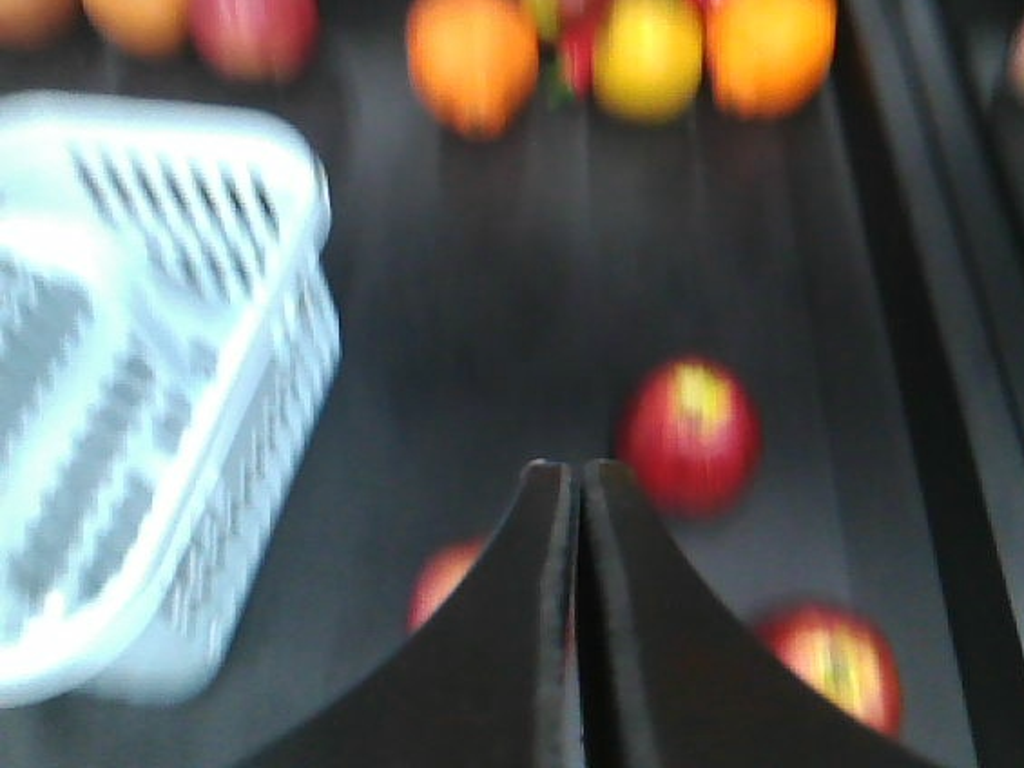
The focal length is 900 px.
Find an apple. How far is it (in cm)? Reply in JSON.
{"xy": [691, 432], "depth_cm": 44.3}
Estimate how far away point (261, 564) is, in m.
0.474
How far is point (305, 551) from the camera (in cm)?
47.7
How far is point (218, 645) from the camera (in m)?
0.441
